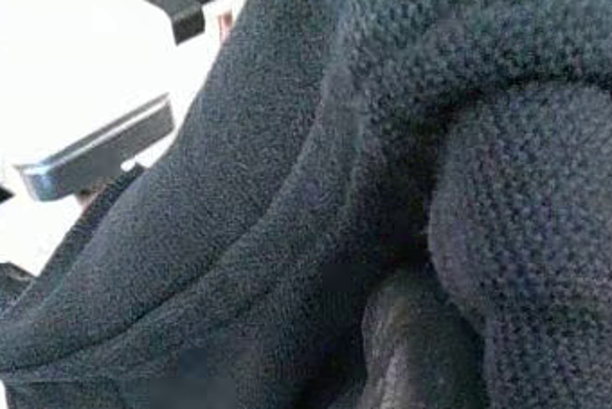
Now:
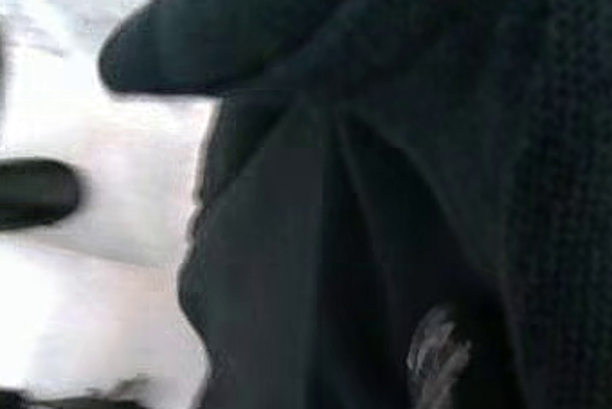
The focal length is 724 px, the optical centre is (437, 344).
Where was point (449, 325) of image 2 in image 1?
on the gripper
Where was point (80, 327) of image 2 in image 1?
out of view
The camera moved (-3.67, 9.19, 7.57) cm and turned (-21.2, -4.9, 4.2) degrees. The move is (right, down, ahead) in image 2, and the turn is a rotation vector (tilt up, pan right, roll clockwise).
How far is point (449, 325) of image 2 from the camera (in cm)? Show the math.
Same point in image 1: it moves with the camera, so can't triangulate
Depth ≈ 8.1 cm
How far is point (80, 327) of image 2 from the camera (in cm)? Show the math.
Same point in image 1: out of view, so can't triangulate
Depth ≈ 69.7 cm
